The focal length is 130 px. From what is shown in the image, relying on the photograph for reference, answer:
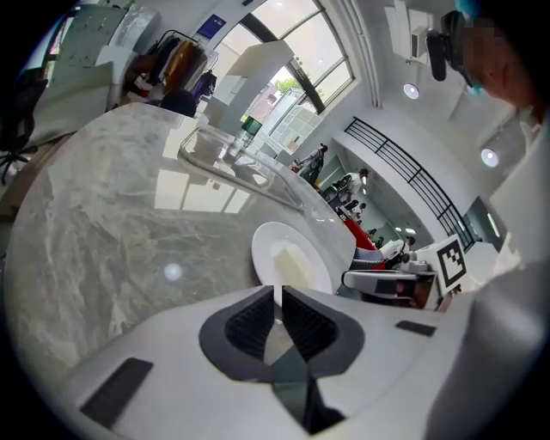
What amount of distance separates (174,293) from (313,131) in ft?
11.14

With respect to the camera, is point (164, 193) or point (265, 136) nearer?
point (164, 193)

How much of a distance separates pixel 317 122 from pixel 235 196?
3.31 m

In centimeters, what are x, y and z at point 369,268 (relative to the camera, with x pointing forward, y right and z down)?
(44.2, 37.6, 19.9)

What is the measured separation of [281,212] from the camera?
293 mm

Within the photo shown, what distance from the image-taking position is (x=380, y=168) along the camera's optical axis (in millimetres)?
3333

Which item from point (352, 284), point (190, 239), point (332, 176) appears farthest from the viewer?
point (332, 176)

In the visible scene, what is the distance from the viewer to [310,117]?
2.54 metres

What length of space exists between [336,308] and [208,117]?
2431 mm

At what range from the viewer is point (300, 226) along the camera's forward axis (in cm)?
31.1

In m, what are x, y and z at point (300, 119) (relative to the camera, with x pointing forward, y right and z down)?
(2.684, 0.584, -2.452)

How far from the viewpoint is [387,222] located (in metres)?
5.12

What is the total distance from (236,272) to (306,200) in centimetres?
47.6

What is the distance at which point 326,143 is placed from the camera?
14.070ft

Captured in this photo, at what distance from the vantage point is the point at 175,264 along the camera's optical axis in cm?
8.9

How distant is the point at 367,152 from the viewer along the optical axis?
3.54m

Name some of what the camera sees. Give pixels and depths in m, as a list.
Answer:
- plate [270,246]: 0.178 m

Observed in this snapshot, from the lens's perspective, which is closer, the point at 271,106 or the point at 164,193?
the point at 164,193
